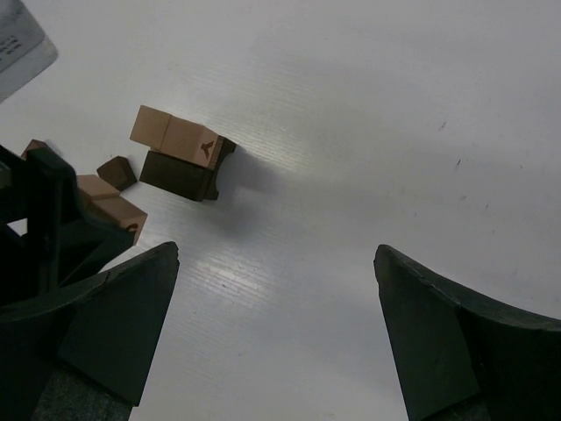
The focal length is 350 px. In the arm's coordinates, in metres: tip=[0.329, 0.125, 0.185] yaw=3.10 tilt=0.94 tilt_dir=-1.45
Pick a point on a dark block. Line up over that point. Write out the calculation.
Dark block: pixel (116, 171)
Where the gripper would land: (323, 237)
Offset right in the picture ≈ -0.209 m
Offset up in the picture ≈ 0.065 m
Picture right, in the arm's axes = (cos(yaw), sin(yaw)) = (cos(3.10), sin(3.10)) = (-0.999, 0.042)
Picture up, in the arm's axes = (-sin(yaw), cos(yaw)) = (-0.042, -0.999)
Move = offset right * picture right + offset up * picture up = -0.209 * (-0.999, 0.042) + 0.065 * (-0.042, -0.999) = (0.206, -0.074) m
Target = tip + move = (0.329, 0.125) + (0.206, -0.074) = (0.535, 0.051) m
Distance to move = sqrt(0.206^2 + (-0.074)^2) = 0.219 m
Lined up before moving (within 0.02 m)? 0.219 >= 0.02, so no
